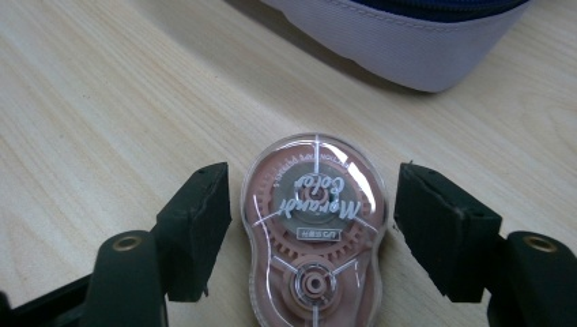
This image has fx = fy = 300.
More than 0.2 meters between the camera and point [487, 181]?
no
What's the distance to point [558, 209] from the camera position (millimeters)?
about 117 millimeters
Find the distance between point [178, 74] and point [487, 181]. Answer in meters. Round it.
about 0.15 meters
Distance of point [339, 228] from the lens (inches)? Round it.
about 3 inches
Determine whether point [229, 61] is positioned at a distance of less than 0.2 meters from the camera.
yes
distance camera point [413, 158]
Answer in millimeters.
about 125 millimeters
